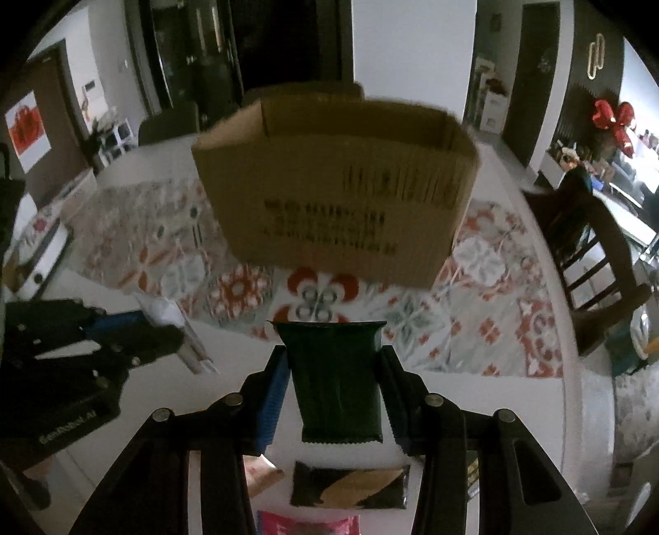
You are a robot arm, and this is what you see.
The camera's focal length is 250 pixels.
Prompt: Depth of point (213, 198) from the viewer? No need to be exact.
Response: About 21cm

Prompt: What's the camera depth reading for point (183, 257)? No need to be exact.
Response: About 30cm

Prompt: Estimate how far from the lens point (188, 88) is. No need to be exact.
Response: About 118cm

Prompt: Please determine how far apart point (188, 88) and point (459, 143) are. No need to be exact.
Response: About 199cm

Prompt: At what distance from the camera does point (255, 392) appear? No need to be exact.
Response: About 8cm

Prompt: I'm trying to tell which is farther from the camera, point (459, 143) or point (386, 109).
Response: Point (386, 109)

